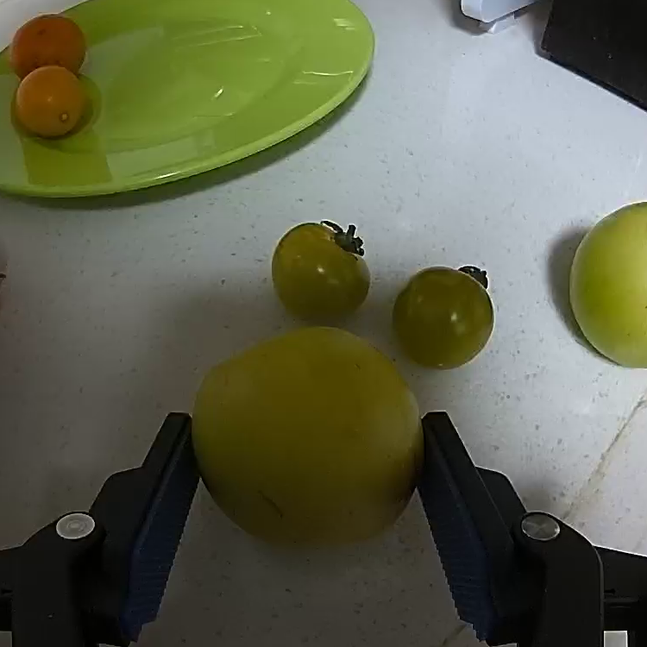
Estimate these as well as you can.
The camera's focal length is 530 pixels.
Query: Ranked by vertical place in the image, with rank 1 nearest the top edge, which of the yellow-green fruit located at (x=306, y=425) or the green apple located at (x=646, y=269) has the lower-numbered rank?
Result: the green apple
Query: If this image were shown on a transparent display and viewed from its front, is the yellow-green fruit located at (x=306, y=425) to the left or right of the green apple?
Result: left
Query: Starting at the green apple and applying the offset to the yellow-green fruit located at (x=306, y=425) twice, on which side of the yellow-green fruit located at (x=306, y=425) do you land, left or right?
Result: left
